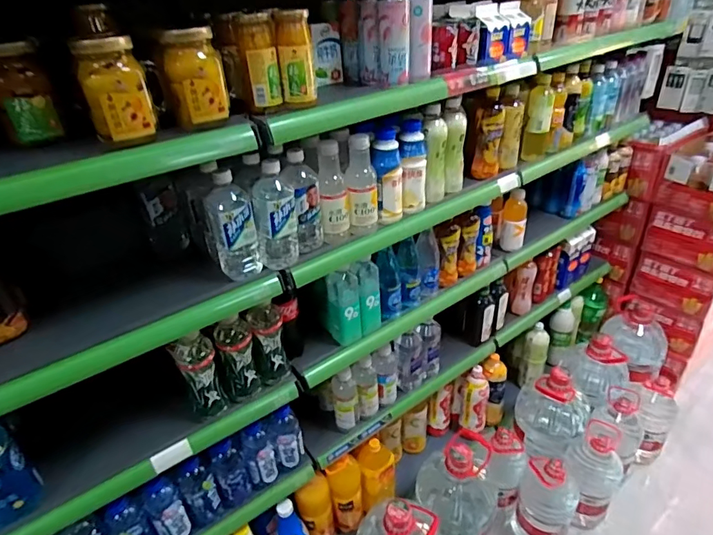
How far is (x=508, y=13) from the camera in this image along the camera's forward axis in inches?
37.54

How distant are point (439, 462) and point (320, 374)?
540 millimetres

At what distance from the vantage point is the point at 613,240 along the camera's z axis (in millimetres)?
1784

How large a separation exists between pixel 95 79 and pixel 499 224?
1.087 metres

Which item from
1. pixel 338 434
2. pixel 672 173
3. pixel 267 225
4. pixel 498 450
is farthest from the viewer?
pixel 672 173

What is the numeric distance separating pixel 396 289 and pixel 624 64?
0.954m

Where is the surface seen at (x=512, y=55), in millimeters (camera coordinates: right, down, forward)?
(333, -453, 980)

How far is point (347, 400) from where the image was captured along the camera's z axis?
1143mm

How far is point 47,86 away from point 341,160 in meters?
0.471

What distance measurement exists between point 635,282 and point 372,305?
123.6 cm

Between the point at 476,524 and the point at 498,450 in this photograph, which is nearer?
the point at 476,524

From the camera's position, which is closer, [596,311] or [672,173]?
[672,173]

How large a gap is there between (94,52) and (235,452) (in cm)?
79.2

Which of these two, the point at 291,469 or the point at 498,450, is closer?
the point at 291,469

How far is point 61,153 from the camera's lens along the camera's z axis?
64.1cm

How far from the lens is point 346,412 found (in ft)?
3.783

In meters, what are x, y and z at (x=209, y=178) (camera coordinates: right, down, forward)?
(-0.258, -0.157, 0.804)

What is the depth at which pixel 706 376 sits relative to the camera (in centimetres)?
194.4

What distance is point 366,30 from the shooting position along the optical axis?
83.0 cm

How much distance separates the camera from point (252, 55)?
676mm

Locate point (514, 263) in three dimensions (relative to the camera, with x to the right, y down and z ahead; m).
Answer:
(0.469, -0.012, 1.363)

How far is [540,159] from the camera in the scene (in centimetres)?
122.6

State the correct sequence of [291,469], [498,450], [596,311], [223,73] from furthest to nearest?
1. [596,311]
2. [498,450]
3. [291,469]
4. [223,73]
